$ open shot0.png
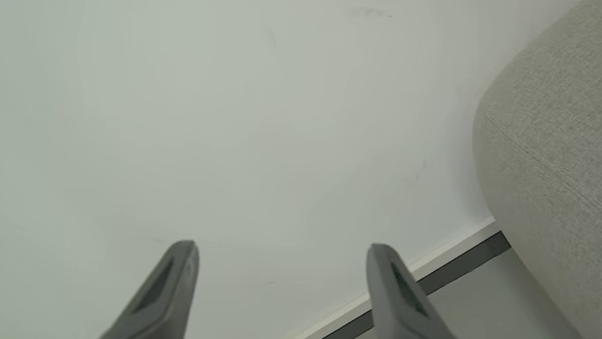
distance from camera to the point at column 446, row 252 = 26.4 inches.
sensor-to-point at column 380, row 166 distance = 24.1 inches.
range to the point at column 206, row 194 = 24.1 inches.
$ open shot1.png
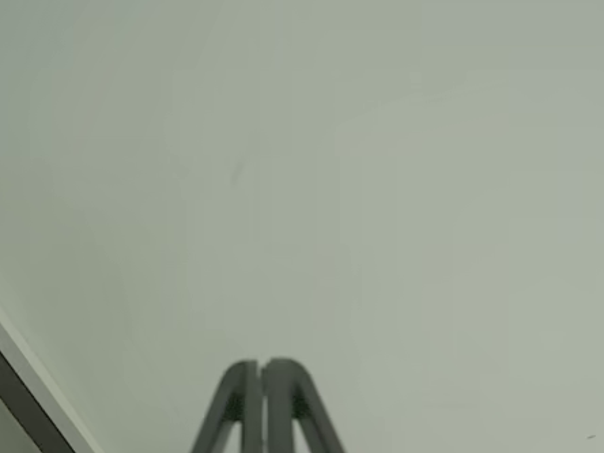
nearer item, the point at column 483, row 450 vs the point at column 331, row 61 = The point at column 331, row 61.
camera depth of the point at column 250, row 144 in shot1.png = 22.9 inches.
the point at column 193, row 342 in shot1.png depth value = 26.3 inches.
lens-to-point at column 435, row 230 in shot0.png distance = 26.2 inches.
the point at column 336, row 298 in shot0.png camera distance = 27.9 inches.
